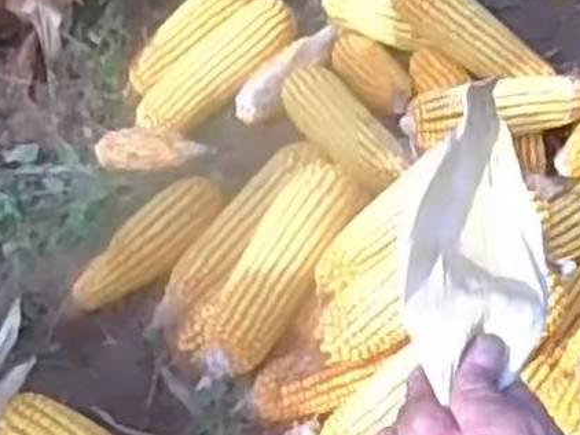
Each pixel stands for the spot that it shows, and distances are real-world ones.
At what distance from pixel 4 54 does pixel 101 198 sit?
0.240 metres

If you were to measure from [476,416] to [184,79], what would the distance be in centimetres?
74.6

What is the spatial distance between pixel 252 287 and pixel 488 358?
411 mm

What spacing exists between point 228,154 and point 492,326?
0.650 metres

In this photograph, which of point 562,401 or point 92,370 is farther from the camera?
point 92,370

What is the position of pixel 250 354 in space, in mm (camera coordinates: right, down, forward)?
(-28, 101, 754)

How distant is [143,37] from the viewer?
109.5 centimetres

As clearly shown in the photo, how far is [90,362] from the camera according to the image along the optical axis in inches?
33.39

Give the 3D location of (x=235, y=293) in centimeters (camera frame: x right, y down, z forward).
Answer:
(-3.9, 5.7, 76.4)

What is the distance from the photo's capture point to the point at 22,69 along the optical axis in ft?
3.641

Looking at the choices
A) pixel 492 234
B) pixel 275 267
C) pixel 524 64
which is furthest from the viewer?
pixel 524 64

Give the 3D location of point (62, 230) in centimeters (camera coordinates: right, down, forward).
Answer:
(-20.4, 1.2, 95.6)

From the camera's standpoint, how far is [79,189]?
1001 mm

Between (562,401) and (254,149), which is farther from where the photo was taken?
(254,149)

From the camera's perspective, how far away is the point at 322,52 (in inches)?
41.29

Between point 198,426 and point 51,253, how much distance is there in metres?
0.235

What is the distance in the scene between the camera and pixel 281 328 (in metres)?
0.763

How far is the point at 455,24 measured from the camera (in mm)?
973

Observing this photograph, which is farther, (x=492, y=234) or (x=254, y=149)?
(x=254, y=149)

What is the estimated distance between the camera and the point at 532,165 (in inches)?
36.61

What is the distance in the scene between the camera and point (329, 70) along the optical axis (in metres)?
1.022

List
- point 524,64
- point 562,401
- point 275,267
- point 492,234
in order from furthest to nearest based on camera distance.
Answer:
point 524,64, point 275,267, point 562,401, point 492,234

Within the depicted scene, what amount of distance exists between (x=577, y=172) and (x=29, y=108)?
563 mm
